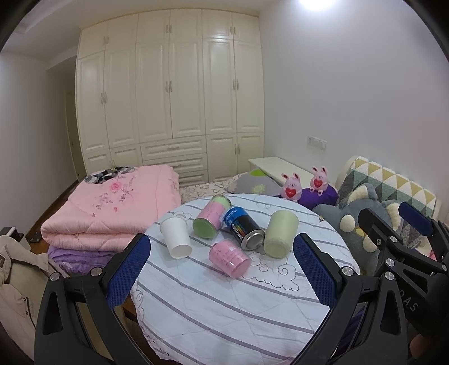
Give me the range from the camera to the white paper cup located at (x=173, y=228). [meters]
0.383
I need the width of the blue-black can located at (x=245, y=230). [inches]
2.3
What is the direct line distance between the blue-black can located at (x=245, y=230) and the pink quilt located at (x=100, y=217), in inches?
31.6
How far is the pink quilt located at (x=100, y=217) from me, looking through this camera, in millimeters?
758
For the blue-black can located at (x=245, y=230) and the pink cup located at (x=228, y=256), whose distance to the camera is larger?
blue-black can
